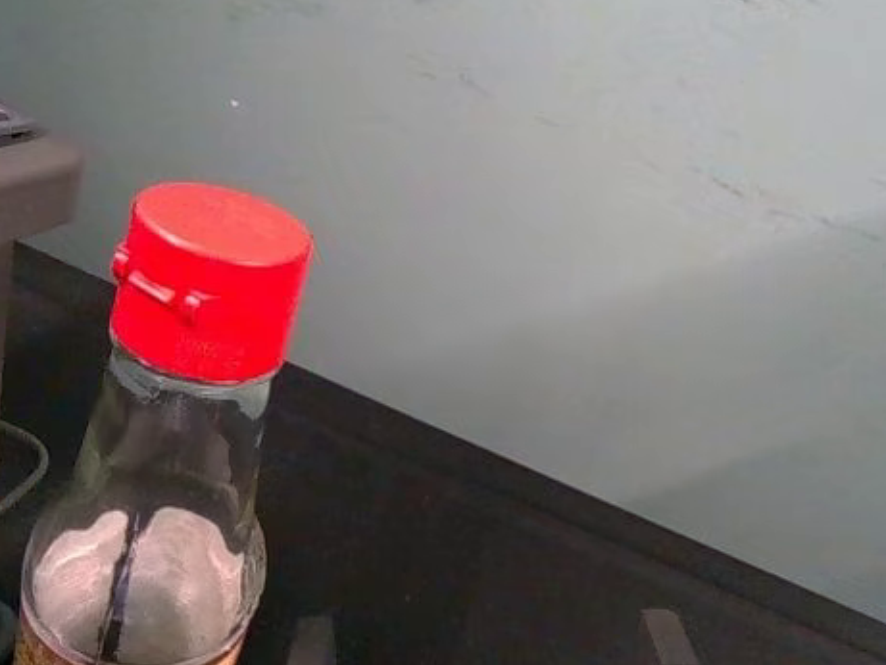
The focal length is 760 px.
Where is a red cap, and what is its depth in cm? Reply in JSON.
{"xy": [212, 262], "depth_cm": 10.9}
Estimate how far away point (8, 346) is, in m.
0.350
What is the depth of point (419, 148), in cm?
64.7
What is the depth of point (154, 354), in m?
0.117
